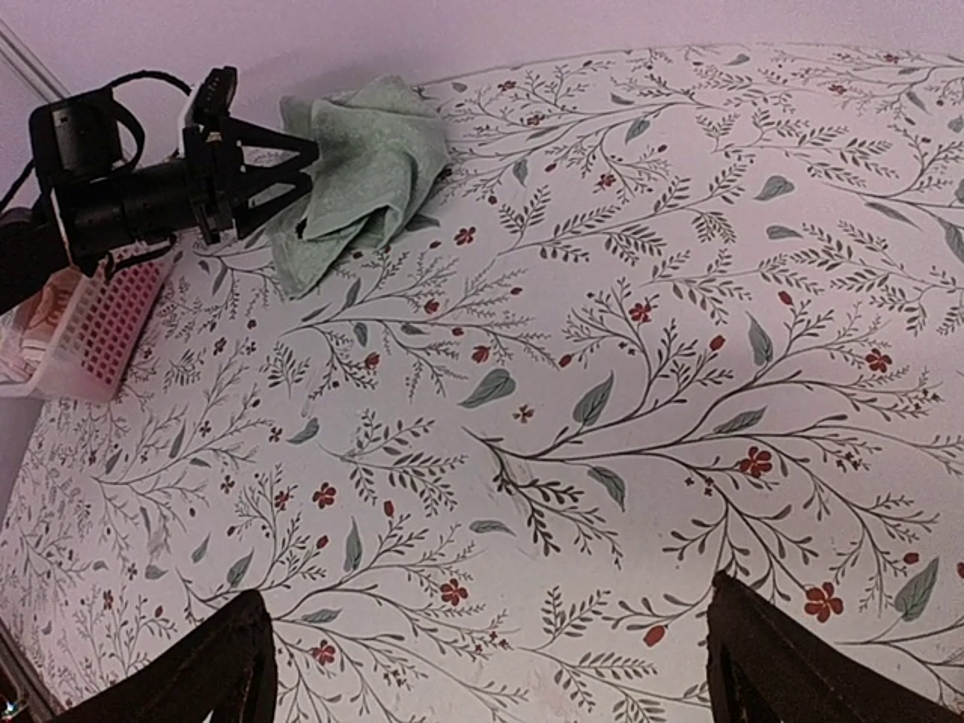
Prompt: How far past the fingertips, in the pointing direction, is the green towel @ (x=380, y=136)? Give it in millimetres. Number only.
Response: 361

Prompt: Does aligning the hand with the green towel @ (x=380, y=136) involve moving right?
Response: No.

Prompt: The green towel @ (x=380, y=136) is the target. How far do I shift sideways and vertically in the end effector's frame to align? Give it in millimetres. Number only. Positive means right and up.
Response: [-83, 86]

